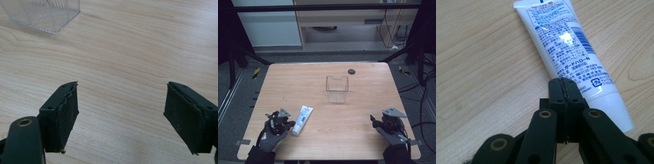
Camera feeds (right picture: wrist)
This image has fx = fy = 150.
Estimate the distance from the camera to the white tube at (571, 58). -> 11.4 cm
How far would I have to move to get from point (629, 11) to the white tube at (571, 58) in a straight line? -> 11.3 cm
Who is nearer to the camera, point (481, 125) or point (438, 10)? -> point (481, 125)
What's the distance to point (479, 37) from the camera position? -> 15.0 cm
